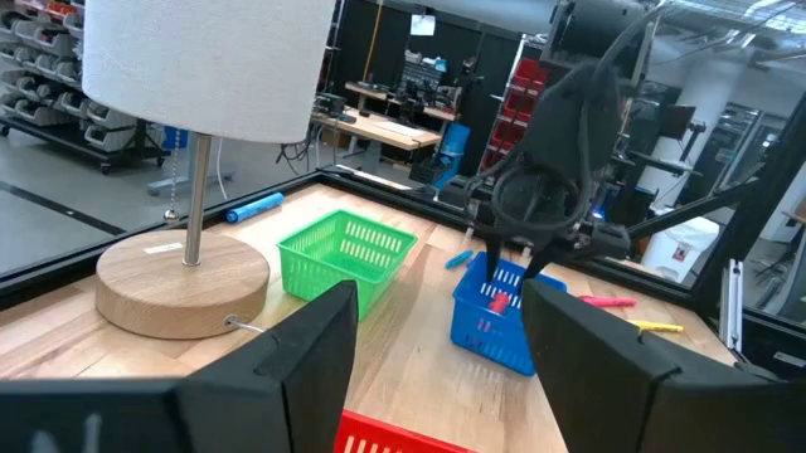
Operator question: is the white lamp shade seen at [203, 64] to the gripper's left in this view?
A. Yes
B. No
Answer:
A.
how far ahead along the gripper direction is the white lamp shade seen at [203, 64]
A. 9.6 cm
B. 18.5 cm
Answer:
B.
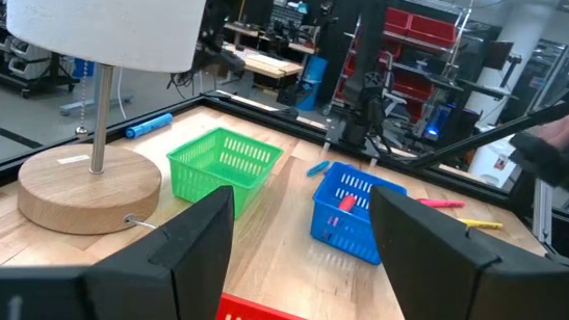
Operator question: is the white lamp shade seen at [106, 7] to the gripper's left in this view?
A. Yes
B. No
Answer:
A.
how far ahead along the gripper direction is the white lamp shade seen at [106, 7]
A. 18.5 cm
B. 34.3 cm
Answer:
A.
